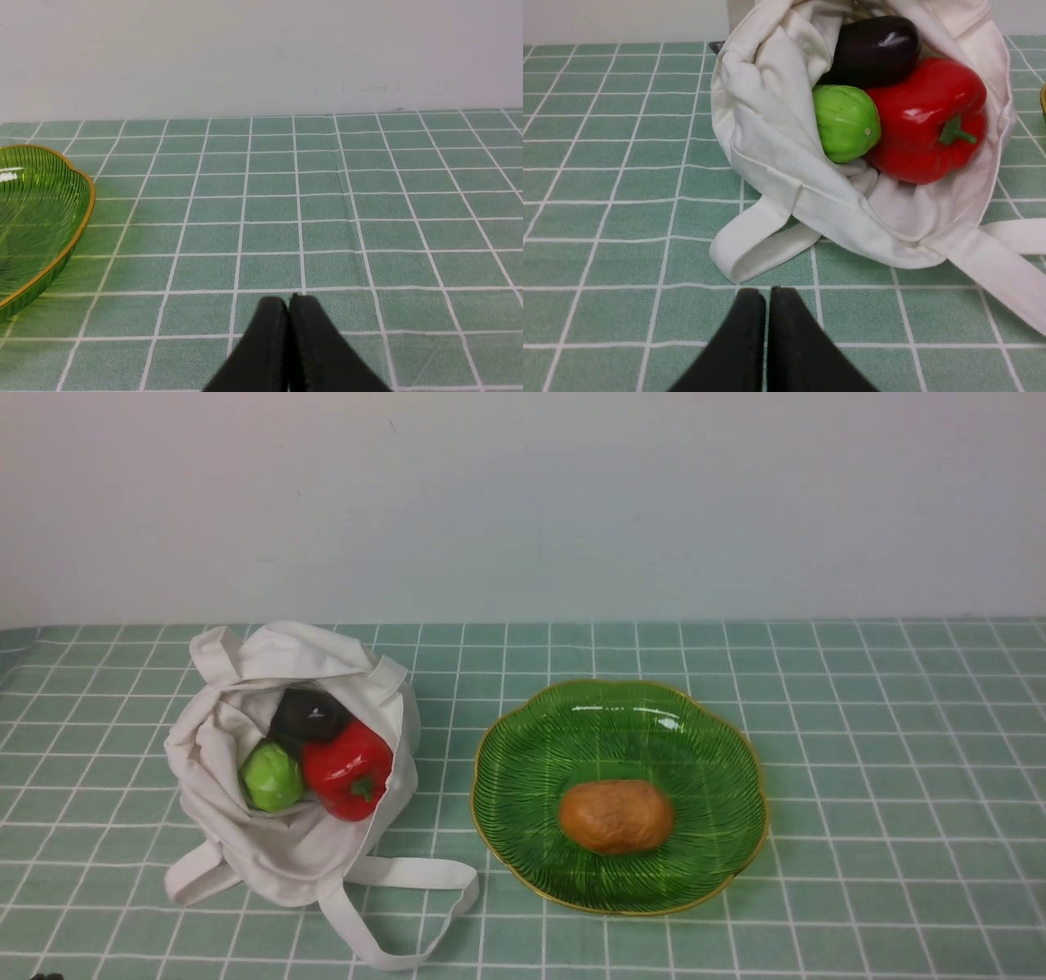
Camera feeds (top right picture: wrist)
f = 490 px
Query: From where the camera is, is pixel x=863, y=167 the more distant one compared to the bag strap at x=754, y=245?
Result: yep
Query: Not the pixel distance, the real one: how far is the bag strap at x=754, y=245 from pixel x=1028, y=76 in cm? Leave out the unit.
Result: 34.8
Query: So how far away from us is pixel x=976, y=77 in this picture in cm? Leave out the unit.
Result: 32.5
